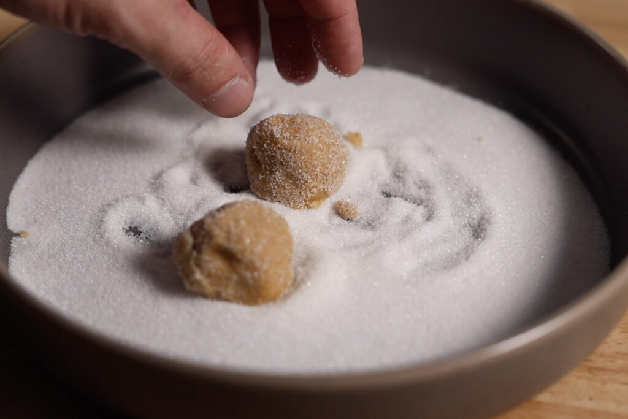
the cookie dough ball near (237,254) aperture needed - 1.5 in
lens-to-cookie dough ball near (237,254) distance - 12.9 in
